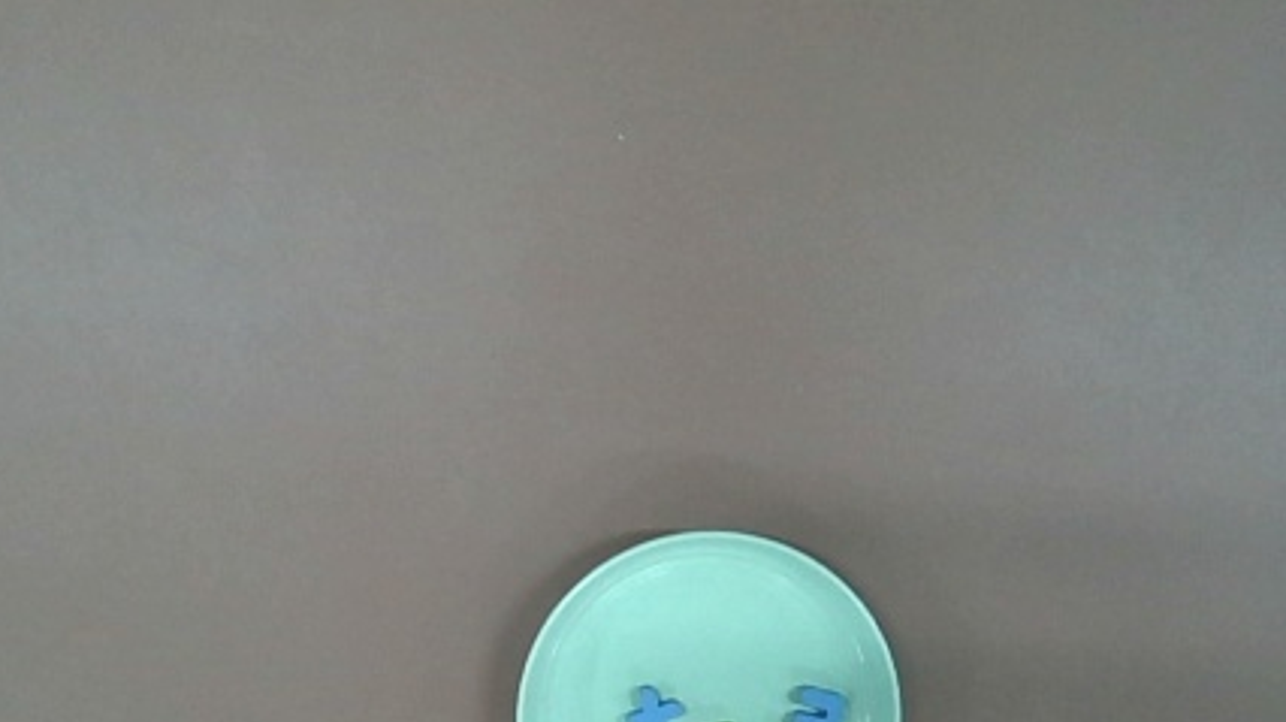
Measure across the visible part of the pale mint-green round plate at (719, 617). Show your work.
Real size: about 19.7 cm
Edges: (520, 718), (898, 718)
Size in the image = 898 - 520 = 378 px
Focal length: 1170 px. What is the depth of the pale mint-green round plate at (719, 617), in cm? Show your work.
Distance from the camera = focal length * real size / size in the image = 1170 * 19.7 / 378 = 61.0 cm
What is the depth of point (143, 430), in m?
0.614
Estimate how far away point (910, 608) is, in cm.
63.2
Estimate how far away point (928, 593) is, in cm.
63.1
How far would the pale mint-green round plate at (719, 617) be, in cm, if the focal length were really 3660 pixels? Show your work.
Distance from the camera = focal length * real size / size in the image = 3660 * 19.7 / 378 = 190.7 cm
